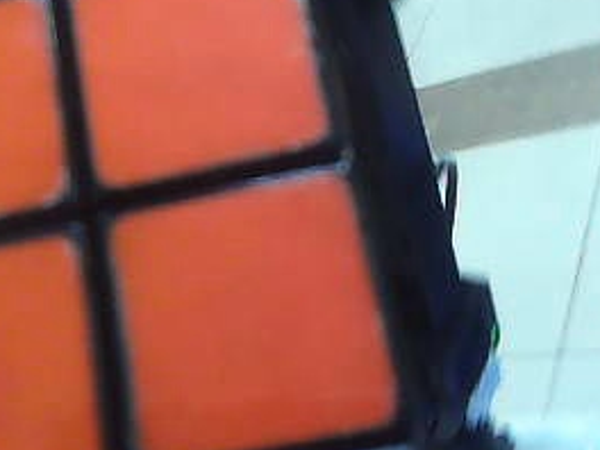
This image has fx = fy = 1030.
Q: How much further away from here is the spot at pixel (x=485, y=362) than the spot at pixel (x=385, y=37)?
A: 15.0 cm farther.
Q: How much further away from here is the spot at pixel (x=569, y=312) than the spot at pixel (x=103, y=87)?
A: 102.0 cm farther.
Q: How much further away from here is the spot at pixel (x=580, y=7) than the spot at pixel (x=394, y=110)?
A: 111.3 cm farther.
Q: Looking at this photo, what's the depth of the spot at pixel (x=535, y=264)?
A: 118.4 cm, roughly.
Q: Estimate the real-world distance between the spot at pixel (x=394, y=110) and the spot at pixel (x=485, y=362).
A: Straight line: 18.4 cm.
